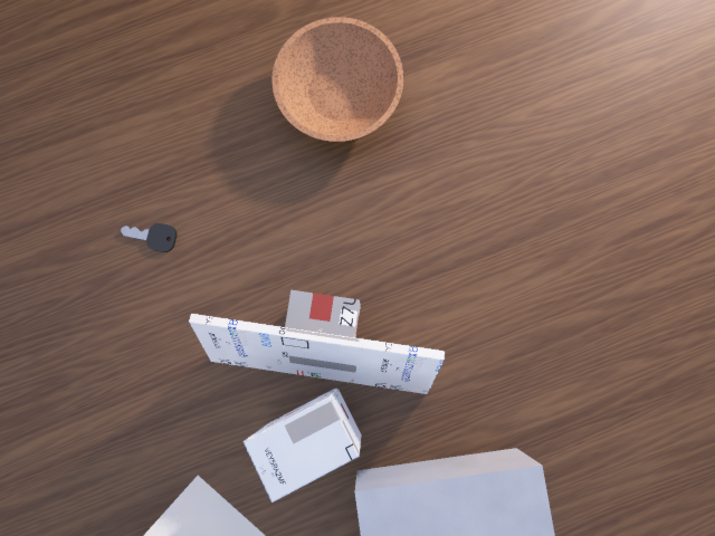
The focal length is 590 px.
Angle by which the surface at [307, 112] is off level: 39°
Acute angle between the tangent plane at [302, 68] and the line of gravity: 49°
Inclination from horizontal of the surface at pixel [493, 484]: 0°
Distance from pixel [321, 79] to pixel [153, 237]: 7.3 inches
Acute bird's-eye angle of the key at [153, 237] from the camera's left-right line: 12°
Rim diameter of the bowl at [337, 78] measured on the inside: 3.7 inches
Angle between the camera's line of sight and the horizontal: 82°
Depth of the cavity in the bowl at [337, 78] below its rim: 0.9 inches
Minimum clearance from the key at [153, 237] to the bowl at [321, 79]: 4.9 inches
